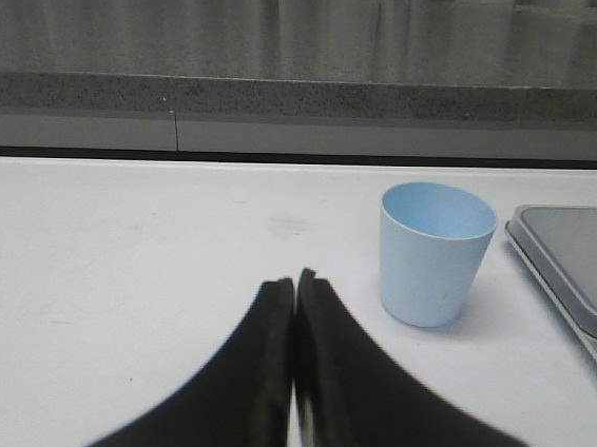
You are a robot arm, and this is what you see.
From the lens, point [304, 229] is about 47.1cm away.
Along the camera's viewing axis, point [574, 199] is 54.5cm out.
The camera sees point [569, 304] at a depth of 35.7cm.
